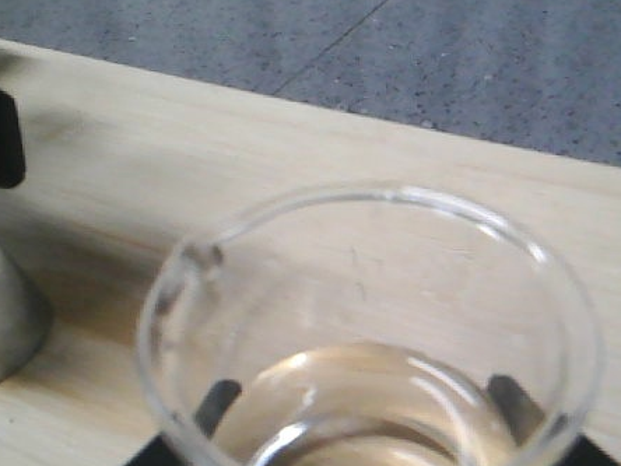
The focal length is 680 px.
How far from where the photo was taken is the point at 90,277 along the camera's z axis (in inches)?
6.99

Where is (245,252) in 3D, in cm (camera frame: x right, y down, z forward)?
(-1.7, 0.5, 18.0)

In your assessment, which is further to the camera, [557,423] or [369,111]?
[369,111]

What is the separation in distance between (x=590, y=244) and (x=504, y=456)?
3.44 inches

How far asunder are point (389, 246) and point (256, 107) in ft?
0.29

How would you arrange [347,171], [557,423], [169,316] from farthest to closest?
1. [347,171]
2. [169,316]
3. [557,423]

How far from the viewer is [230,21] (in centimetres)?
35.9

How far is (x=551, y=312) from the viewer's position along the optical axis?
0.15 metres

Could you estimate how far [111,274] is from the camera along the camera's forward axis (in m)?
0.18

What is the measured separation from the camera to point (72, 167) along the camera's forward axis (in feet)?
0.72

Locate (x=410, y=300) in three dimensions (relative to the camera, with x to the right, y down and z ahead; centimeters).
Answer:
(2.4, 1.6, 16.4)

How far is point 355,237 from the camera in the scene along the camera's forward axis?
183 millimetres

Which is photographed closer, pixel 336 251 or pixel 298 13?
pixel 336 251

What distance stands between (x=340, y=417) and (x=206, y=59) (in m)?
0.23

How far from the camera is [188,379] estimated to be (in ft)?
0.47

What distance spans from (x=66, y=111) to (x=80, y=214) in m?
0.07

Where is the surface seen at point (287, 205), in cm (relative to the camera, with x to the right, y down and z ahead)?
(-0.6, -0.8, 19.5)

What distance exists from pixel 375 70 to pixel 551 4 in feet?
0.39

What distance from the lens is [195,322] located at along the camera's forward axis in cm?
15.8

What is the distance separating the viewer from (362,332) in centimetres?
15.8

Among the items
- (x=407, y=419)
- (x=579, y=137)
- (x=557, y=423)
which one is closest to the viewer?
(x=557, y=423)

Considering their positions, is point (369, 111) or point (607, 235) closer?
point (607, 235)

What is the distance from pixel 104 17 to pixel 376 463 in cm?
31.3
